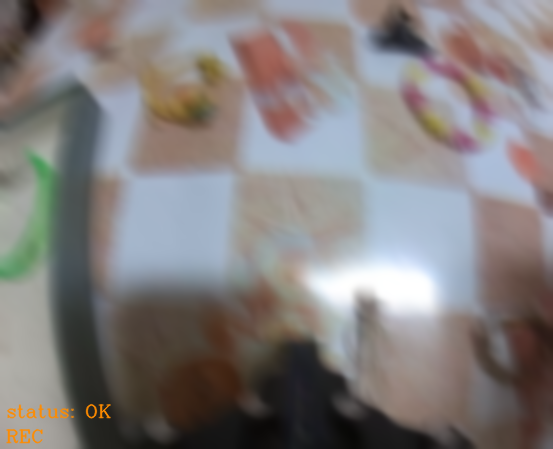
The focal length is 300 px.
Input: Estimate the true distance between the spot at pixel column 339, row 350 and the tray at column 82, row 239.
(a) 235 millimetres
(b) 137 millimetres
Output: b
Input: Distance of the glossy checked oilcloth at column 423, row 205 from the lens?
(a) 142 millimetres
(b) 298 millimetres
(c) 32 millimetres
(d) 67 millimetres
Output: a
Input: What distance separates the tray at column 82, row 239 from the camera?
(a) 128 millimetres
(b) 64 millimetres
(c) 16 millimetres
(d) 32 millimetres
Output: a
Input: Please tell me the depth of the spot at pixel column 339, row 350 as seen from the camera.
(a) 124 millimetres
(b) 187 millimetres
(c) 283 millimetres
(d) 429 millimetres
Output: a
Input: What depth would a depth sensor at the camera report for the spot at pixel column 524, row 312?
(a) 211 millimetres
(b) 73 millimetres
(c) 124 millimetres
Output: c
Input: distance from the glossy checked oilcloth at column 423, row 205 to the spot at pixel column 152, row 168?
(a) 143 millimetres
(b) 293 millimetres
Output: a
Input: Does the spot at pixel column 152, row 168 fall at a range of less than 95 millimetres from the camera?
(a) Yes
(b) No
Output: b
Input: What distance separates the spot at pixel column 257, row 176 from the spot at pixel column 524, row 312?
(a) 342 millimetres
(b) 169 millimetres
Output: b
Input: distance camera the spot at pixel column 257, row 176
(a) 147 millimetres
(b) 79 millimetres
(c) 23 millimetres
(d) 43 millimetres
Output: a
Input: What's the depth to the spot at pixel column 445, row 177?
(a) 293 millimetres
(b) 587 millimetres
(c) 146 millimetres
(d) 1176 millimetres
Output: c
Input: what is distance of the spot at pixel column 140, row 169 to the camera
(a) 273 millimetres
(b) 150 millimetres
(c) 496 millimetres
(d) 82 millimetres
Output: b
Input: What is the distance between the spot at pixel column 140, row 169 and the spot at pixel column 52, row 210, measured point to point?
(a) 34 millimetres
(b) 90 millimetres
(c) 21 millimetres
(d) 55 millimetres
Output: d
